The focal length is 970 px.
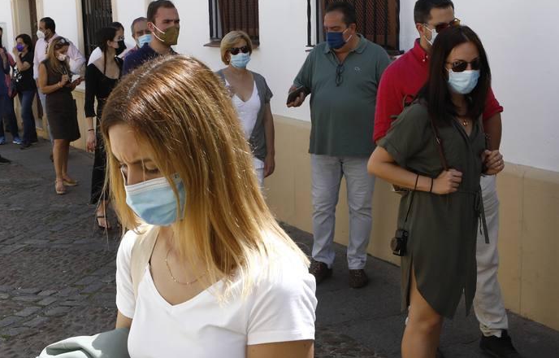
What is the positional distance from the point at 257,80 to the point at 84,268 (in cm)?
192

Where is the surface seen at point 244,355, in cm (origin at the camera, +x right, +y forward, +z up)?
(-6, 177, -32)

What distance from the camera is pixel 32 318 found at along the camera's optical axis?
597cm

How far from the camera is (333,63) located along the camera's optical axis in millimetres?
6392

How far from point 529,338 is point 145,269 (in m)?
3.89

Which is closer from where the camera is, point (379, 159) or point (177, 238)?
point (177, 238)

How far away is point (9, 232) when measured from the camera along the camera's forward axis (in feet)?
27.6

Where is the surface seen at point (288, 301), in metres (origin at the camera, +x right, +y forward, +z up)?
(0.02, 1.73, -0.22)

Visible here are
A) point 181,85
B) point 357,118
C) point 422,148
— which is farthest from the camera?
point 357,118

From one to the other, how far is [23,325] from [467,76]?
3208 mm

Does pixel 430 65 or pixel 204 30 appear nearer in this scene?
pixel 430 65

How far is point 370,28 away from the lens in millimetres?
7267

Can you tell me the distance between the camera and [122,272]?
2.02 metres

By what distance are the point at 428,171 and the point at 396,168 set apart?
130 mm

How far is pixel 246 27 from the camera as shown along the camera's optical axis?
8.93 m

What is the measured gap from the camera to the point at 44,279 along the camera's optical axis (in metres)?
6.86

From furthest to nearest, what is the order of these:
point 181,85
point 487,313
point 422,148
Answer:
point 487,313 → point 422,148 → point 181,85

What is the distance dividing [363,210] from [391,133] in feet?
7.84

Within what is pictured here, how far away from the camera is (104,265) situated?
281 inches

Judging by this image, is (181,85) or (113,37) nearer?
(181,85)

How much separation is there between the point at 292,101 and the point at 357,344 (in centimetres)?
185

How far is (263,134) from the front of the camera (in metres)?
6.69

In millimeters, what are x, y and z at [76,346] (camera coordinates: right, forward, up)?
(-397, 1858, -328)
